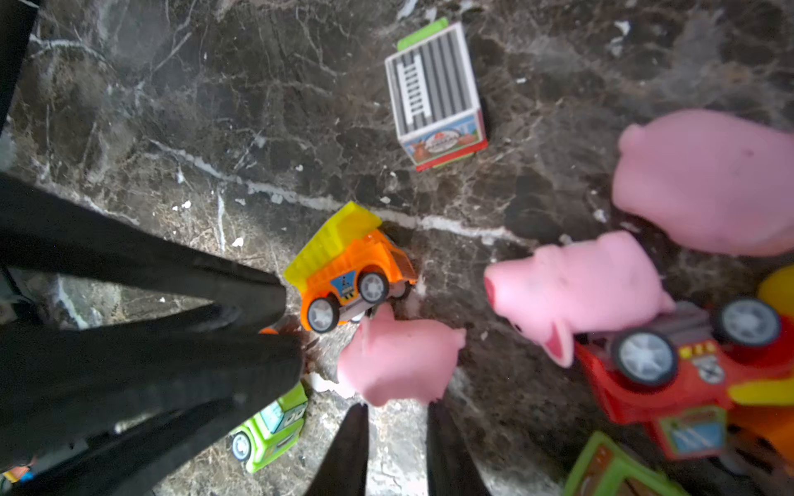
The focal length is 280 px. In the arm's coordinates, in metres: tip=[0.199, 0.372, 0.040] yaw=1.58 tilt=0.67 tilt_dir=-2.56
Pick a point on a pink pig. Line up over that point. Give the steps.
Pink pig: pixel (585, 286)
Spot straight below the gripper: (394, 413)
Offset right in the image ≈ 0.057 m
Offset up in the image ≈ 0.041 m
Image right, in the arm's axes = (cos(yaw), sin(yaw)) = (cos(1.58), sin(1.58)) = (-0.009, 1.000)
Image up, in the arm's axes = (-sin(yaw), cos(yaw)) = (-1.000, -0.009)
Move = offset right * image right + offset up * image up = 0.057 * (-0.009, 1.000) + 0.041 * (-1.000, -0.009) = (-0.042, 0.057) m
New position = tip + move = (0.199, 0.372) + (-0.042, 0.057) = (0.157, 0.429) m
Distance to move = sqrt((-0.042)^2 + 0.057^2) = 0.071 m
Lined up before moving (within 0.02 m)? 0.071 >= 0.02, so no
